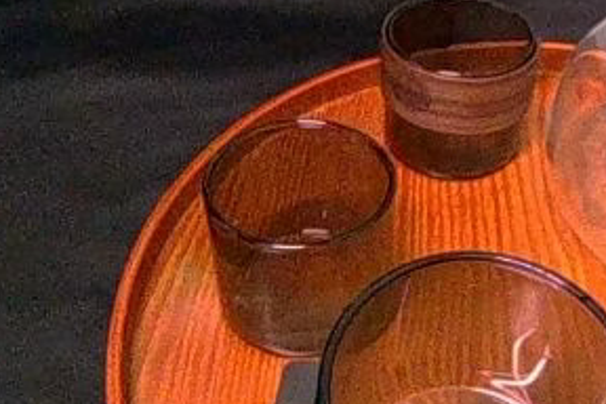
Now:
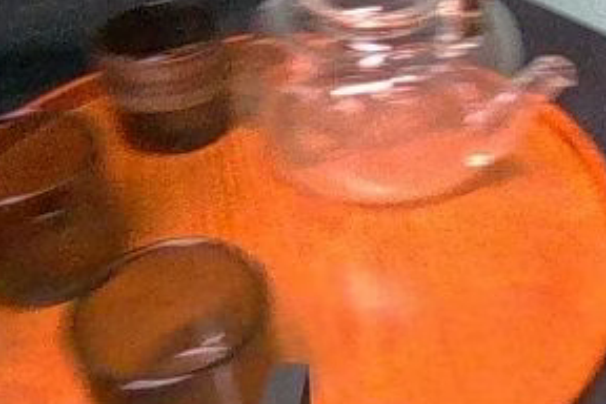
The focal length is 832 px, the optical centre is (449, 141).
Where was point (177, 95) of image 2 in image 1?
[473, 120]
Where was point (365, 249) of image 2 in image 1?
out of view
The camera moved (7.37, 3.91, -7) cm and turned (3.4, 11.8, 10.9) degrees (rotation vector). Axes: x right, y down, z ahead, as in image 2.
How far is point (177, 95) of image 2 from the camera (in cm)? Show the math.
Match in image 1: (473, 120)
Lens distortion: small
Corrected for the turn = (473, 120) rotated by (-3.4, -11.8, -10.9) degrees = (301, 182)
Parallax in x = 301 − 177 = 124 px
Pixels from centre = 301 − 449 = -148 px
Depth = (focal length × move right − pixels from centre × move ahead) ÷ parallax = (832 × 7.37 − (-148) × (-7)) ÷ 124 = (6131.84 − 1036) ÷ 124 = 5095.84 ÷ 124 = 41.1 cm
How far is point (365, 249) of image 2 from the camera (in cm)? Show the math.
Match in image 1: out of view, so can't triangulate
Estimated depth ≈ 38.4 cm
